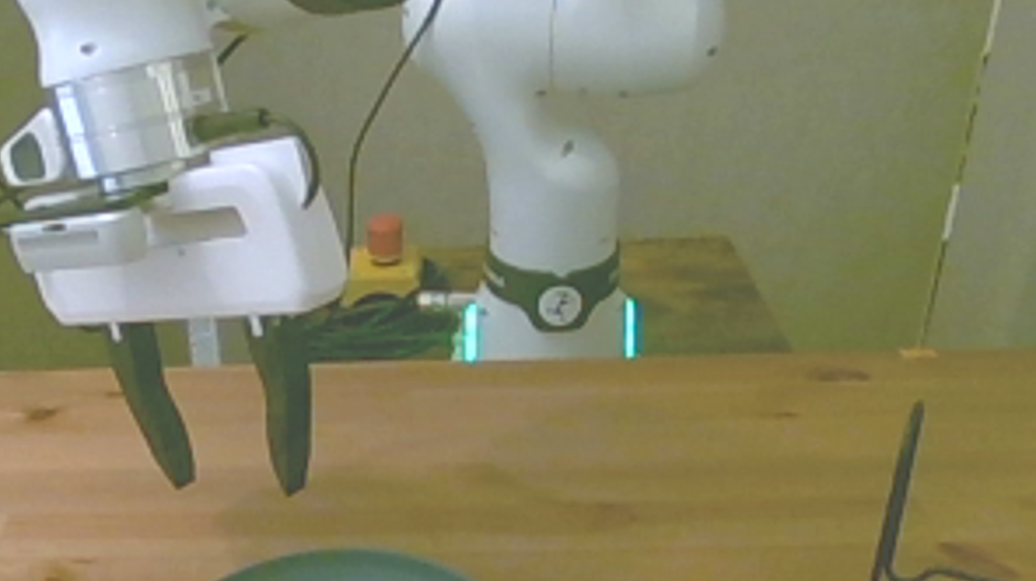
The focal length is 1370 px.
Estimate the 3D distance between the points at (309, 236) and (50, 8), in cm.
15.9
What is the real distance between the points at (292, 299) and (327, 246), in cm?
3.1
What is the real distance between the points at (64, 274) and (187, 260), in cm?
9.9
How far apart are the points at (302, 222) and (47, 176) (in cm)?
14.8
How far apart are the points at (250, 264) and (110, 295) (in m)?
0.109
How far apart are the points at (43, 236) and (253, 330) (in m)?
0.145
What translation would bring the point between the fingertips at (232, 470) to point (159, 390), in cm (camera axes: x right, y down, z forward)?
-4.1, -4.4, 1.0
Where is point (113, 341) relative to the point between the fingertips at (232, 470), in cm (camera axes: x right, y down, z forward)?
-6.5, -7.1, 0.3
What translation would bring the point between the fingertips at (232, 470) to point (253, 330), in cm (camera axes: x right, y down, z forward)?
1.6, -6.9, -7.0
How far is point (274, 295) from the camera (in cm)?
64.7
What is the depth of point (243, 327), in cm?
67.9
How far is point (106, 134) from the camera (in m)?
0.645
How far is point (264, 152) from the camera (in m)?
0.635
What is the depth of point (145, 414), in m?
0.756
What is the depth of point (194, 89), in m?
0.652
